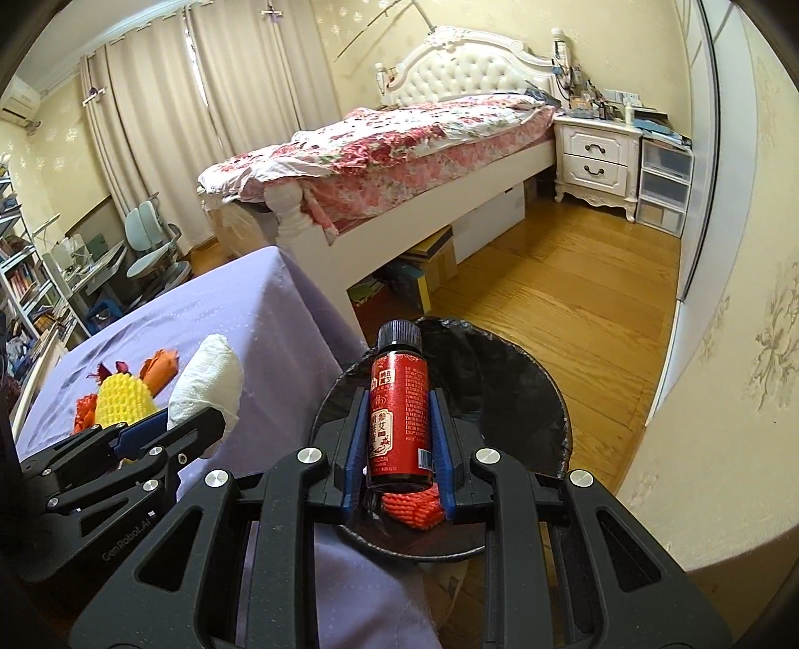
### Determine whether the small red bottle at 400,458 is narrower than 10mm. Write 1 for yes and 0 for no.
0

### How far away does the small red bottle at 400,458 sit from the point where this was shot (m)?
0.09m

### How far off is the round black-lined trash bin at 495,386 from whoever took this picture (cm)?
35cm

